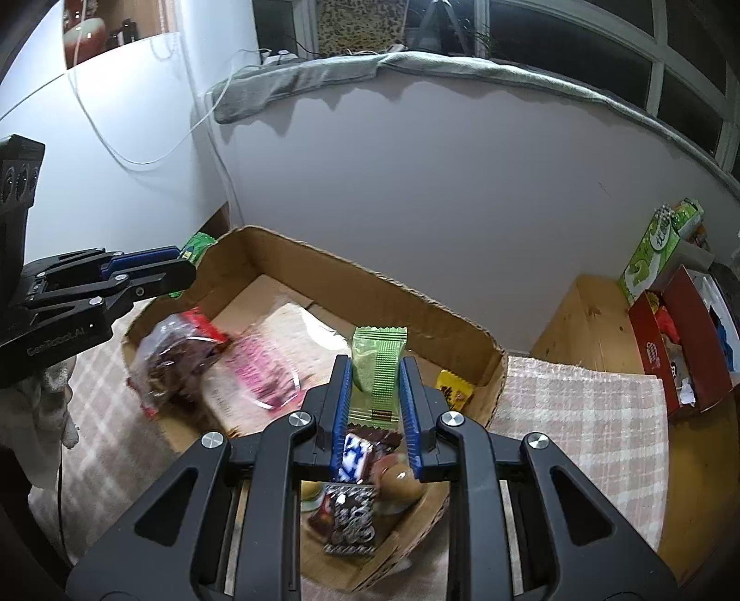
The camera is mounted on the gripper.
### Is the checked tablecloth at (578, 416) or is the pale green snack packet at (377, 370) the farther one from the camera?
The checked tablecloth.

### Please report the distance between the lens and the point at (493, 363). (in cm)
16 centimetres.

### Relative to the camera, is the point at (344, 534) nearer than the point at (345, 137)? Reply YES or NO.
YES.

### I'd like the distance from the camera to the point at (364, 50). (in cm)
80 centimetres.

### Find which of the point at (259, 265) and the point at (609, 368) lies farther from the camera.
The point at (609, 368).

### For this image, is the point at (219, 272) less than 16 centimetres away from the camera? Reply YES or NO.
NO.

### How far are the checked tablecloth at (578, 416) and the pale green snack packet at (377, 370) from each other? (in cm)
18 centimetres.

